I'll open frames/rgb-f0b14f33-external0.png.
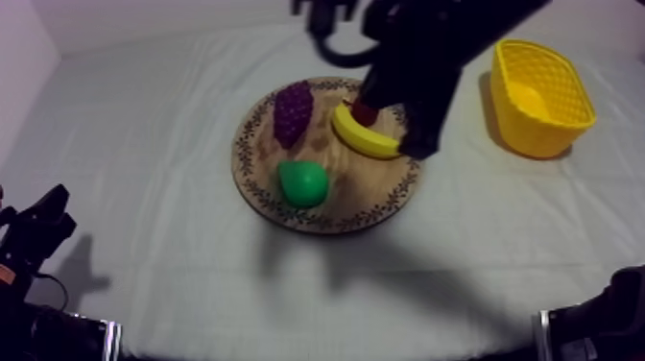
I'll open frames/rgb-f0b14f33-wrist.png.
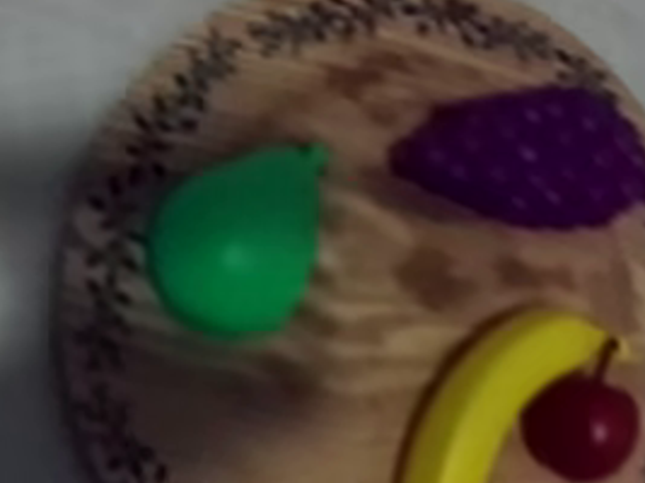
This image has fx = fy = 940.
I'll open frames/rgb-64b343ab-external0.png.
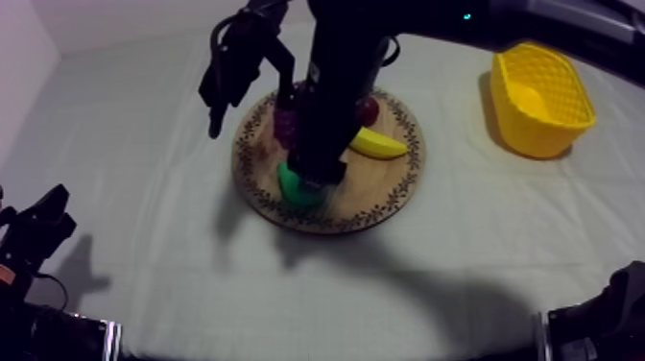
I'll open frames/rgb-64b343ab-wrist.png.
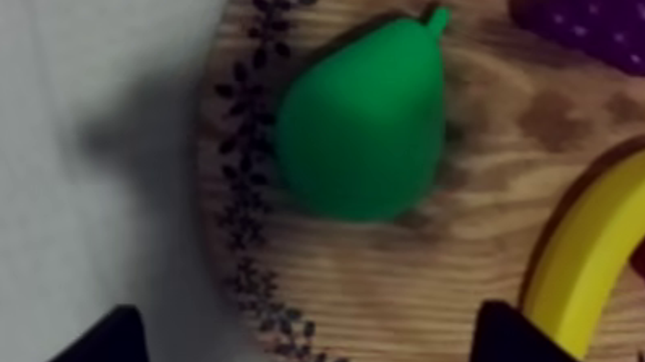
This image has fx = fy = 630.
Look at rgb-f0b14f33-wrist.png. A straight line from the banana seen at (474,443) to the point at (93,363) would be 15.3 centimeters long.
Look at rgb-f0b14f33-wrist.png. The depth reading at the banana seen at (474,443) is 36.3 centimeters.
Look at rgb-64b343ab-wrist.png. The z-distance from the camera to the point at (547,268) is 26.8 centimeters.
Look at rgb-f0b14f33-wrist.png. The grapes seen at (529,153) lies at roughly 37.7 centimeters from the camera.
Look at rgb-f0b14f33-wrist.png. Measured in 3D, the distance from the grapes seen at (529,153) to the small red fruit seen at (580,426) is 11.4 centimeters.
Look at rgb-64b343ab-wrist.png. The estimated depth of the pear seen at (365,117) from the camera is 21.5 centimeters.
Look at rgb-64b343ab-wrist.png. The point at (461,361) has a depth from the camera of 28.4 centimeters.
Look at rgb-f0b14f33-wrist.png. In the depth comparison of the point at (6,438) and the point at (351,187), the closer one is the point at (6,438).
